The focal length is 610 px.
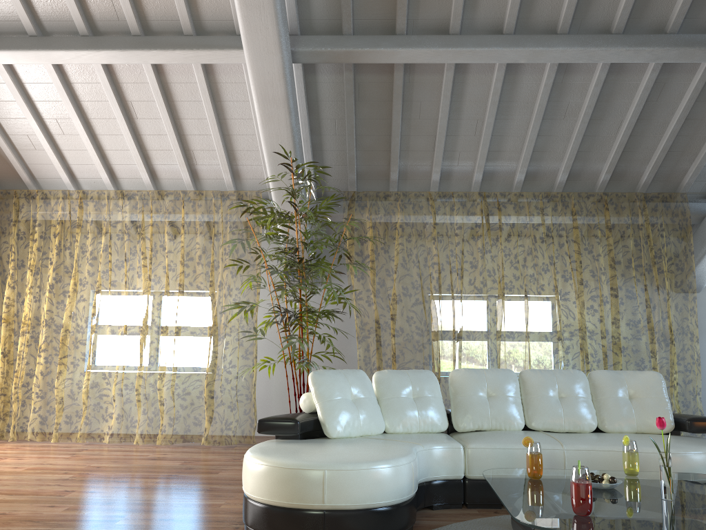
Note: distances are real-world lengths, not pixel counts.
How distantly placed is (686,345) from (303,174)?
29.3ft

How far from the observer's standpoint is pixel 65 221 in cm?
1482

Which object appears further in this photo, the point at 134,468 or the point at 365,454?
the point at 134,468

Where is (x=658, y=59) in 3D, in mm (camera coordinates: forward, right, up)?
(4794, 2392, 1608)

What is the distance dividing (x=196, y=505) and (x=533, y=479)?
75.9 inches

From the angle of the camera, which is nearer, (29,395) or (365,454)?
(365,454)

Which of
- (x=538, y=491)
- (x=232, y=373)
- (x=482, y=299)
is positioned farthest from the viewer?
(x=232, y=373)

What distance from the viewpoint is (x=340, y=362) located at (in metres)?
6.91

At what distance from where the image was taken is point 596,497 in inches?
97.6

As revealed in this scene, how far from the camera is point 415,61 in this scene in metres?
4.86

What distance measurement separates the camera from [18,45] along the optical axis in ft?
16.1

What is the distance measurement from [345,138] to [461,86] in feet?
3.95

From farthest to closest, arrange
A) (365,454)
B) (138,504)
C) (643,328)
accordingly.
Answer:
(643,328) > (138,504) > (365,454)

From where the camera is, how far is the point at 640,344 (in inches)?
433

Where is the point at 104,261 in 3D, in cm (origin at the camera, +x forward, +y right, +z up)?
(1458, -593, 9)

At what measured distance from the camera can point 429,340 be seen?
11.4 meters

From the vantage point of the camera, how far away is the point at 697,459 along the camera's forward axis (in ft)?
11.4

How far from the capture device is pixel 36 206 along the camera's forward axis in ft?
49.1

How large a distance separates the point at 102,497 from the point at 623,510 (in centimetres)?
294

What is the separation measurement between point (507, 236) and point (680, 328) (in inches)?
138

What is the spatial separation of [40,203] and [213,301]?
252 inches

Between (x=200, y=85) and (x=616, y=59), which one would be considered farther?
(x=200, y=85)

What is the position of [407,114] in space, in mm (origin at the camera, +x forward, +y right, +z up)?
(5638, 499, 1389)
